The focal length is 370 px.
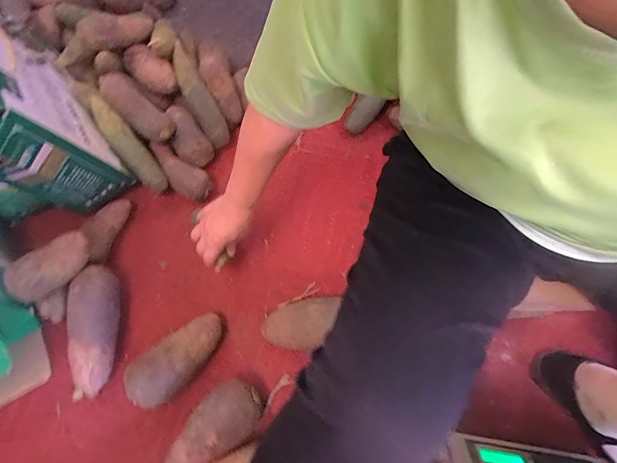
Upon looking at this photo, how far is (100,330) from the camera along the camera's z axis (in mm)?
588

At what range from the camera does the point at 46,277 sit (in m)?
0.573

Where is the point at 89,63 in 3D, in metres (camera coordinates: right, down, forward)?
(-0.508, -0.388, 0.828)

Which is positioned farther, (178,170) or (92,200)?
(178,170)

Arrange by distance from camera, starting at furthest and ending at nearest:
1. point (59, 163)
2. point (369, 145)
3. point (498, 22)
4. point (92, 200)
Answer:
point (369, 145)
point (92, 200)
point (59, 163)
point (498, 22)

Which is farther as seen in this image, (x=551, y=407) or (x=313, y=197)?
(x=313, y=197)

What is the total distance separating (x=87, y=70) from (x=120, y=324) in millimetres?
599

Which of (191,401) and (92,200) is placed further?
(92,200)

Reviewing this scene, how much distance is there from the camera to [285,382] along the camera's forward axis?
1.988 feet

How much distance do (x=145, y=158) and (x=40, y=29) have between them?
37.9 centimetres

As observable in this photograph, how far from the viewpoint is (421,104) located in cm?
25.8

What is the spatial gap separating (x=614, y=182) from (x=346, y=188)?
0.577 meters

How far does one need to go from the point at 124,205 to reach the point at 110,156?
9.7cm

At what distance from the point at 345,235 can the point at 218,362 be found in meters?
0.331

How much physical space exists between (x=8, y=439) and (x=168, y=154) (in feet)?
1.847

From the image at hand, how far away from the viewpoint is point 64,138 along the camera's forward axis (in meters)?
0.600

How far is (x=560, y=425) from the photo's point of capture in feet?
1.955

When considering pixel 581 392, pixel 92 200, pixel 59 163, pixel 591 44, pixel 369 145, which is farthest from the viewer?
pixel 369 145

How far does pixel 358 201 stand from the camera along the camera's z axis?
77.6cm

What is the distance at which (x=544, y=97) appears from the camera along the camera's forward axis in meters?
0.226

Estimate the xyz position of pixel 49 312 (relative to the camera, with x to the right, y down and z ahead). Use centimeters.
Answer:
(-44.9, 14.0, 61.6)

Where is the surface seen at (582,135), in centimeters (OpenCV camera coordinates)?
(16.5, -5.8, 23.2)

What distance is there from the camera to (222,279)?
705 mm
